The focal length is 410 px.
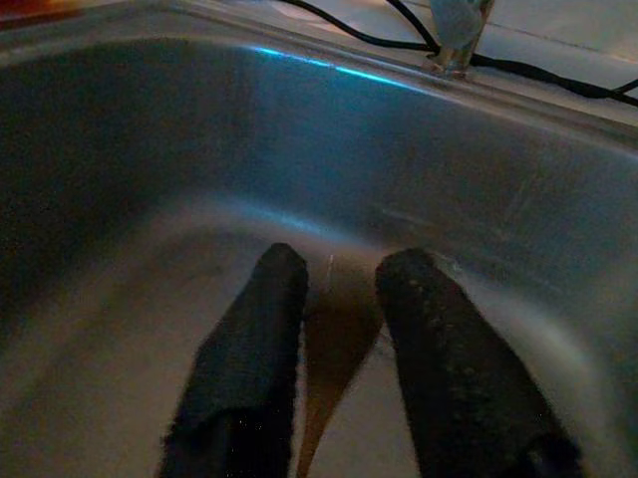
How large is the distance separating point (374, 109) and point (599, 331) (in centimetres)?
25.9

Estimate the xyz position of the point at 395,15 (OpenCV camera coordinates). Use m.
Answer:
(0.068, -0.197, 0.355)

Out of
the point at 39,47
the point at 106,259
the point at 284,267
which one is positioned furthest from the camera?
the point at 106,259

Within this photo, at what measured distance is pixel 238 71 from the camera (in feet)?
1.053

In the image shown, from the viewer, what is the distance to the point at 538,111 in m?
0.309

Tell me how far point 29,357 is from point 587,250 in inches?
16.58

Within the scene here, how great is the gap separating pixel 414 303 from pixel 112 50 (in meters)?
0.285

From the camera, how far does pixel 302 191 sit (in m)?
0.374

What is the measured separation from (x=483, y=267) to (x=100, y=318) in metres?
0.326

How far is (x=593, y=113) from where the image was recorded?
1.099 ft

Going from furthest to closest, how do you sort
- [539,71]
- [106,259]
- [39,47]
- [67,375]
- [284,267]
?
[539,71] > [106,259] > [67,375] > [39,47] > [284,267]

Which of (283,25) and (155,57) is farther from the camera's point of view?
(283,25)

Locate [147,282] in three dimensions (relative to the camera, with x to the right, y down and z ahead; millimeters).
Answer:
(-141, 39, 323)

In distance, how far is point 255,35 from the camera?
326 mm

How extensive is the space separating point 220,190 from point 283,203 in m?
0.060

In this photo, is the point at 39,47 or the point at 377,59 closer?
the point at 39,47

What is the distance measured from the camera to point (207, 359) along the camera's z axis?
63mm

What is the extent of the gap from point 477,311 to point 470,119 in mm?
271

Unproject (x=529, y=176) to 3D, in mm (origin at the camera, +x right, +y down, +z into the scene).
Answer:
(167, -46, 315)

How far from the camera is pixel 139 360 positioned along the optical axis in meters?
0.284

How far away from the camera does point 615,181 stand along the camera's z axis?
0.294 metres

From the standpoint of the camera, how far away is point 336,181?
362mm

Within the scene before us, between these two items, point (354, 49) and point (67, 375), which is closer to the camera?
point (67, 375)
